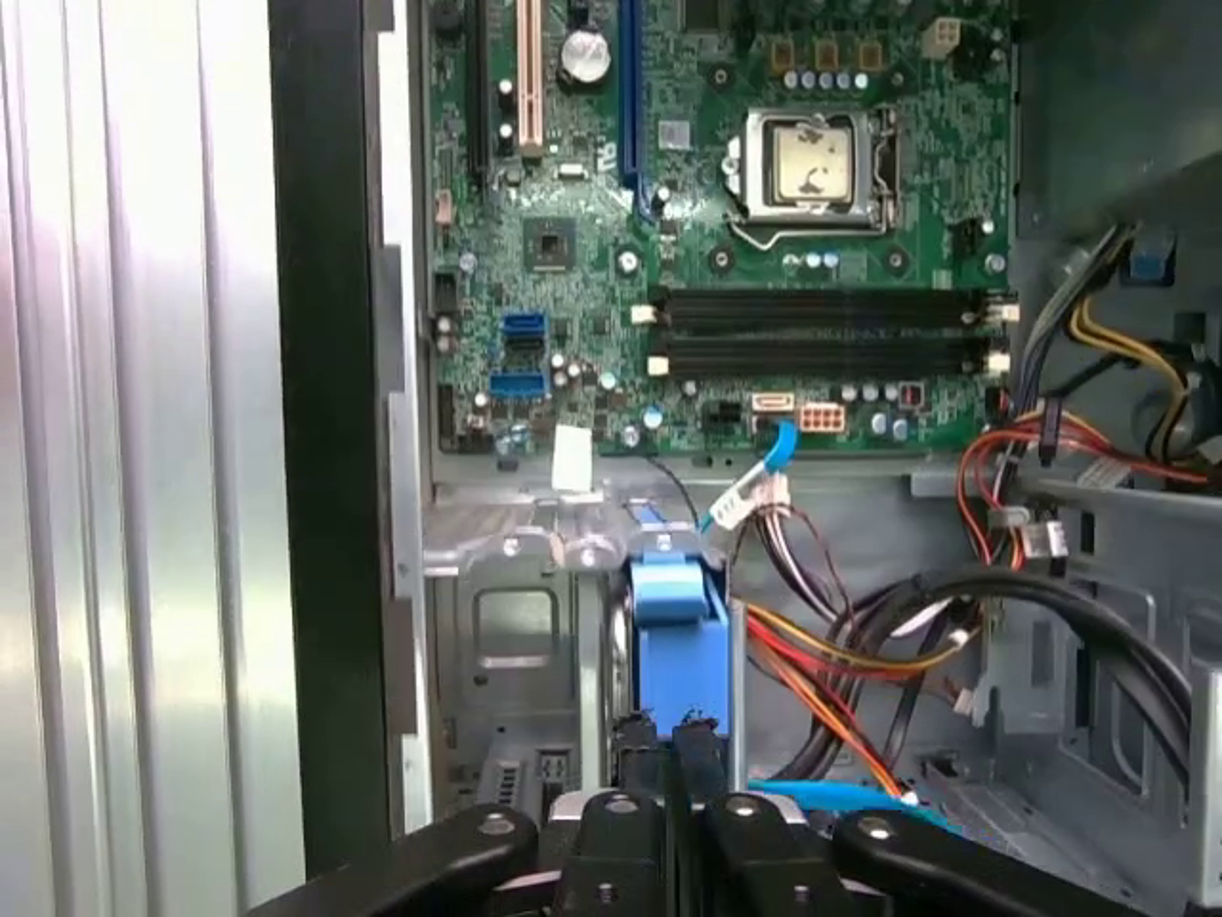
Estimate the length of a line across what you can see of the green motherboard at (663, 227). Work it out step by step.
True size ≈ 24.4 cm
Edges: (434, 227), (1009, 227)
Apparent size = 1009 - 434 = 575 px
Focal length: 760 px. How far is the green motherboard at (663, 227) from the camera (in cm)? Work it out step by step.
Depth = focal length × true size / apparent size = 760 × 24.4 / 575 = 32.3 cm
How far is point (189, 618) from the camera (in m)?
0.33
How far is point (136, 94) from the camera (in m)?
0.32
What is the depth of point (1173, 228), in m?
0.33
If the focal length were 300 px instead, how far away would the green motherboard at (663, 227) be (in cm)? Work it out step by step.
Depth = focal length × true size / apparent size = 300 × 24.4 / 575 = 12.7 cm
